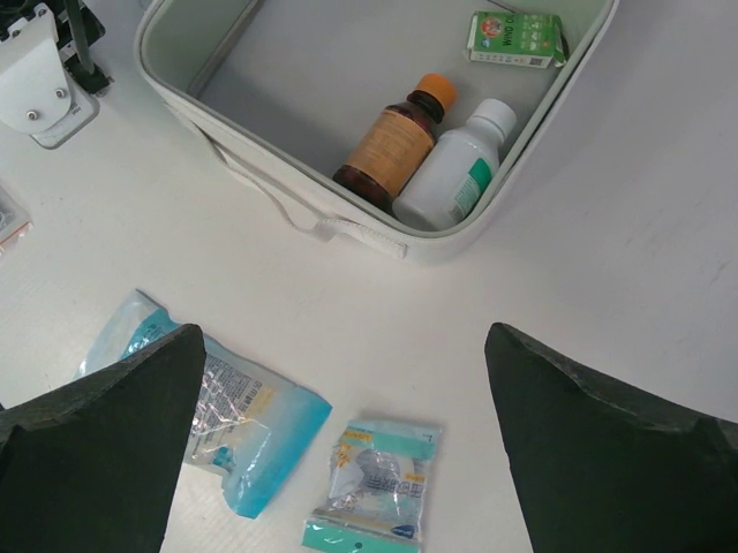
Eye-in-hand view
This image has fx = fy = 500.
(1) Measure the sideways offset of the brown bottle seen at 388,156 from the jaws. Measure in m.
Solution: 0.028 to the right
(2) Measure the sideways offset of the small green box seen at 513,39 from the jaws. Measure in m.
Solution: 0.121 to the right
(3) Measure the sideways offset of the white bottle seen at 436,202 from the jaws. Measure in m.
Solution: 0.058 to the right
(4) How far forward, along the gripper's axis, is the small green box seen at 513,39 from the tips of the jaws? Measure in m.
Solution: 0.274
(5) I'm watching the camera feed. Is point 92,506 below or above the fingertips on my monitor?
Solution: Below
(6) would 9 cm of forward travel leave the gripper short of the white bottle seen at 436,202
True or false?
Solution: True
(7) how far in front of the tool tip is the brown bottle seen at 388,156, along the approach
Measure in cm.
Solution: 18.6
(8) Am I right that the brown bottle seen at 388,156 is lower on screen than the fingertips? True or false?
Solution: False
